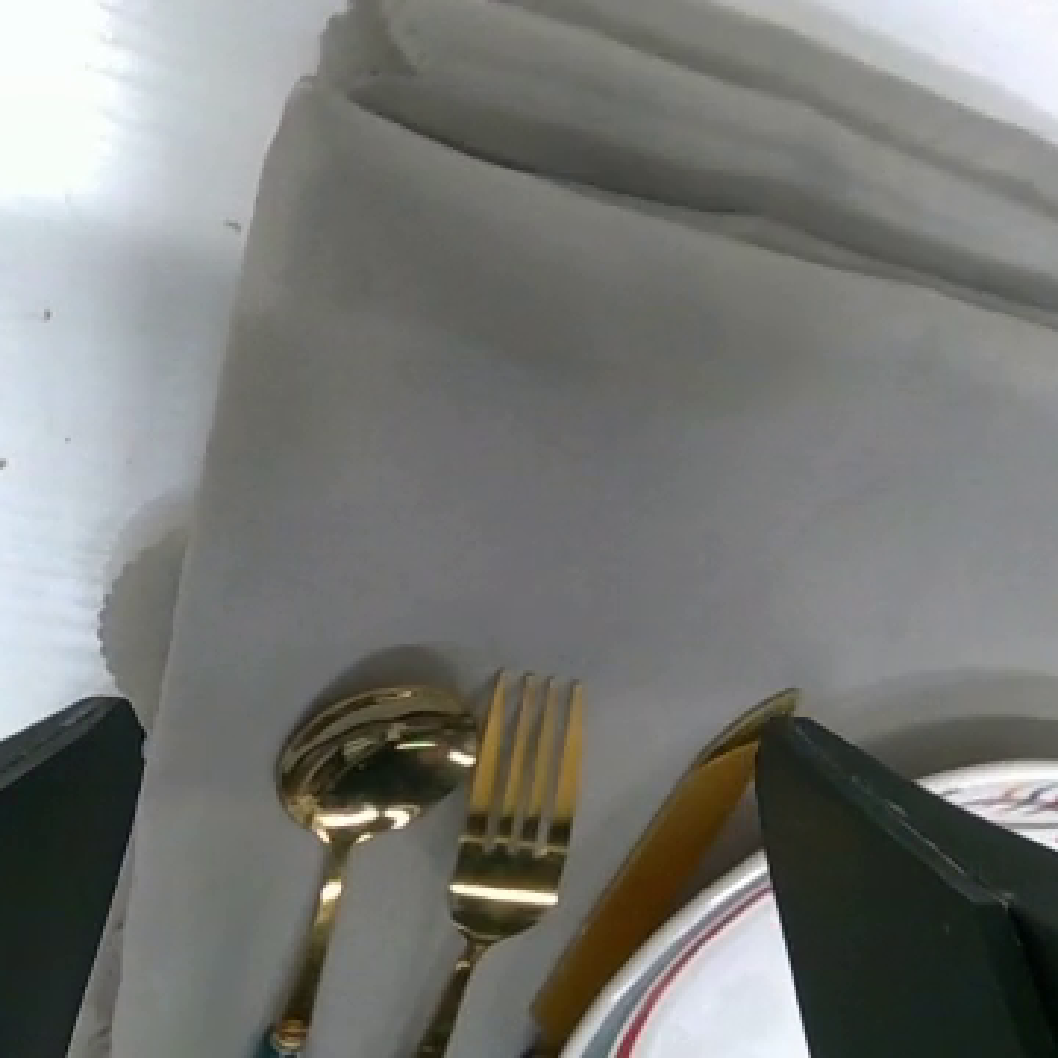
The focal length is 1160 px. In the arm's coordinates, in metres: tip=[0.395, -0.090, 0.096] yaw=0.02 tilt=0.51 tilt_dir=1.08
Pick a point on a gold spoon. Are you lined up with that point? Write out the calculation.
Gold spoon: pixel (380, 756)
Spot straight below the gripper: (361, 548)
Offset right in the picture: about 0.000 m
Offset up in the picture: about -0.040 m
Picture right, in the arm's axes = (cos(yaw), sin(yaw)) = (cos(0.02), sin(0.02)) = (1.000, 0.020)
Picture up, in the arm's axes = (-sin(yaw), cos(yaw)) = (-0.020, 1.000)
Move = offset right * picture right + offset up * picture up = 0.000 * (1.000, 0.020) + (-0.040) * (-0.020, 1.000) = (0.001, -0.040) m
New position = tip + move = (0.395, -0.090) + (0.001, -0.040) = (0.396, -0.130) m
Distance to move = sqrt(0.001^2 + (-0.040)^2) = 0.040 m
Lined up (within 0.02 m)? 0.040 >= 0.02, so no
